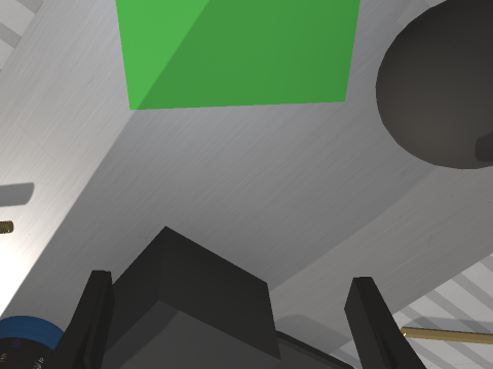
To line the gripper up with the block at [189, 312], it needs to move 1.4 centimetres to the left.
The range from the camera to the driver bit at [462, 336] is 26.1 centimetres.
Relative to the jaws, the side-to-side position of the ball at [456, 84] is 6.2 centimetres to the right.
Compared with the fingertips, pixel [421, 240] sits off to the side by 10.1 centimetres to the right.
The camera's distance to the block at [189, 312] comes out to 18.7 centimetres.
